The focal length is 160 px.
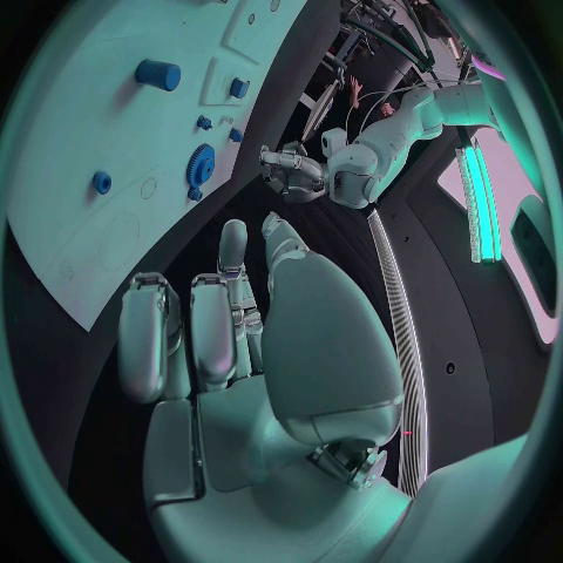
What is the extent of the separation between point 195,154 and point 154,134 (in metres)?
0.085

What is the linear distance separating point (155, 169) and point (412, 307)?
1742mm

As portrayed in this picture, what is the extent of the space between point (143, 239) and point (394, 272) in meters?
2.036

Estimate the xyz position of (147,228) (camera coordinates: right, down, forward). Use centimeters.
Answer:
(-17.3, -5.7, 16.4)

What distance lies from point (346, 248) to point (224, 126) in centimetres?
153.2

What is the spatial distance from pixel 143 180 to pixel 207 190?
0.174 meters

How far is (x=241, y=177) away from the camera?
0.445 meters

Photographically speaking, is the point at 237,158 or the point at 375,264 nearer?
the point at 237,158

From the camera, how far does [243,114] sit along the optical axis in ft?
0.759

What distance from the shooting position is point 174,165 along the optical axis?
157mm

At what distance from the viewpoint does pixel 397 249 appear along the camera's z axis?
1637mm

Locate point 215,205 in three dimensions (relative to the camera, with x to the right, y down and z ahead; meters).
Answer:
(-0.163, -0.160, 0.381)

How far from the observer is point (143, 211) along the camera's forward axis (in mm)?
145

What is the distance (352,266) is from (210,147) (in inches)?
57.19

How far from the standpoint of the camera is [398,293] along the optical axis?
135.2cm

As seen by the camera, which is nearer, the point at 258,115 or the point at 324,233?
the point at 258,115

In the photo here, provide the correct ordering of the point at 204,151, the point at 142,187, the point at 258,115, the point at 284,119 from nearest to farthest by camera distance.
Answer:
the point at 142,187
the point at 204,151
the point at 258,115
the point at 284,119

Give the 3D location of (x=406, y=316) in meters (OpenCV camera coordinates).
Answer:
(1.193, 0.257, 1.159)

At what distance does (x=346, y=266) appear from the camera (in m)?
1.343

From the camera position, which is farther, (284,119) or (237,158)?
(284,119)

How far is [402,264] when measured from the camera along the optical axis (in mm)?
1459

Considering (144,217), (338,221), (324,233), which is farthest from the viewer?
(338,221)

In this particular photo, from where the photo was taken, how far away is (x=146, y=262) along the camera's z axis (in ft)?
0.660
